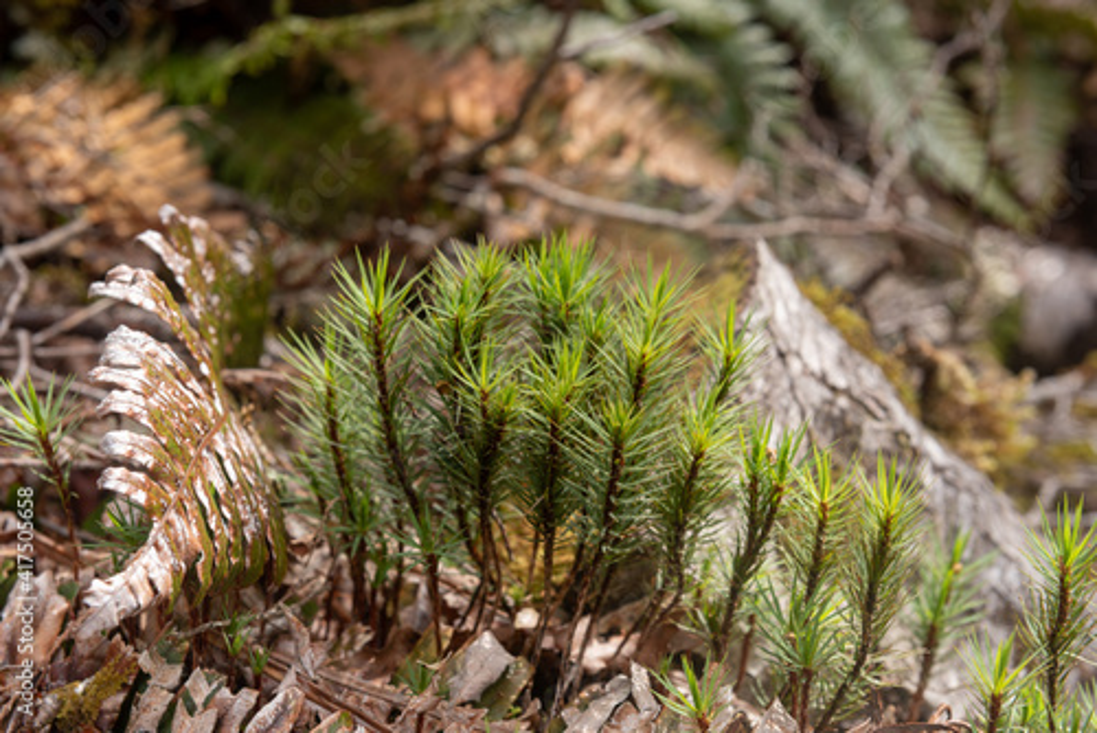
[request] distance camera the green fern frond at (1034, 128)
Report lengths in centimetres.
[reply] 83.2
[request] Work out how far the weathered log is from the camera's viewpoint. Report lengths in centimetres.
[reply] 39.1
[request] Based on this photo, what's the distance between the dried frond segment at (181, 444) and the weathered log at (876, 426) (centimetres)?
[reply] 19.5
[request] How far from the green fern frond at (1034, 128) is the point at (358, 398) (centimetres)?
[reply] 64.1
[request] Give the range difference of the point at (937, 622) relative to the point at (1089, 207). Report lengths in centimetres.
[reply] -58.1
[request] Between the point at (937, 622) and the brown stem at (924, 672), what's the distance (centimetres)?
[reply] 1.3
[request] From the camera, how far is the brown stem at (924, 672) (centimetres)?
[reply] 32.9
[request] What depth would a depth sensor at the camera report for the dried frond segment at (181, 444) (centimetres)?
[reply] 29.4
